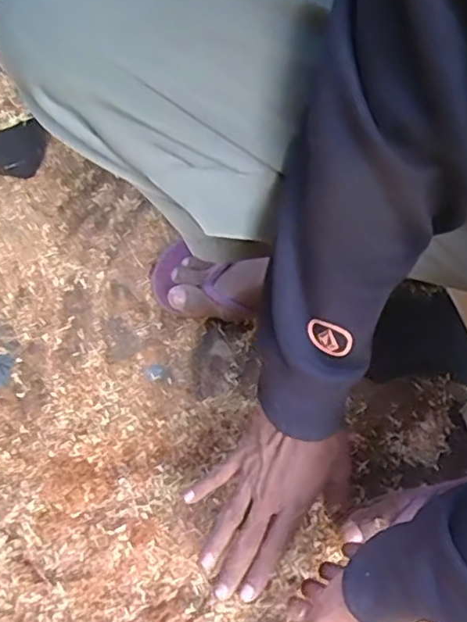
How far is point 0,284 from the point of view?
74.2 cm

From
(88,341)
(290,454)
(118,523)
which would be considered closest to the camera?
(290,454)

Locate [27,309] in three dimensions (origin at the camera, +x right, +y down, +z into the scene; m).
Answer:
(-0.244, -0.003, 0.729)

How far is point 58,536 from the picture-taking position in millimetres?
630

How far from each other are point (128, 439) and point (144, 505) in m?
0.073

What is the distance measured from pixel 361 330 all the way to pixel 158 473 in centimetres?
33.3

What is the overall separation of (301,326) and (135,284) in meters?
0.353

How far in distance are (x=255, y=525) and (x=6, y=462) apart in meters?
0.301

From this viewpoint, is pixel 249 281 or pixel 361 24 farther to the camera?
pixel 249 281

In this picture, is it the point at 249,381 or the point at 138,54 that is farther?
the point at 249,381

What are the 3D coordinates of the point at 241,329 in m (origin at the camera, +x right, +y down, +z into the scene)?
(0.009, 0.021, 0.716)

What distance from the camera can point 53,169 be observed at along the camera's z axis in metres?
0.794

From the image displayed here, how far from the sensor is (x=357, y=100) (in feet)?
0.971

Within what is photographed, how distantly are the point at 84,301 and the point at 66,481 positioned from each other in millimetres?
209

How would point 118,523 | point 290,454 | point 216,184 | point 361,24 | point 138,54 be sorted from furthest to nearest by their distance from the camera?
point 118,523 > point 290,454 > point 216,184 > point 138,54 > point 361,24

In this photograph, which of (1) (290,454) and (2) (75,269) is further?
(2) (75,269)

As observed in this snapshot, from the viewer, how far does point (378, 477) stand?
67.1 cm

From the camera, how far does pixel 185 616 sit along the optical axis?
1.902 ft

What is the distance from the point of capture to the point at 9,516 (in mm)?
636

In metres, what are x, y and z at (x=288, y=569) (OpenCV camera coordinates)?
(0.046, 0.219, 0.528)

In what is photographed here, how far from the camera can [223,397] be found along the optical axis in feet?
2.257

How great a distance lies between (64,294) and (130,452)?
20.7 cm

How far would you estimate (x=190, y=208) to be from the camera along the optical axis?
1.323 ft
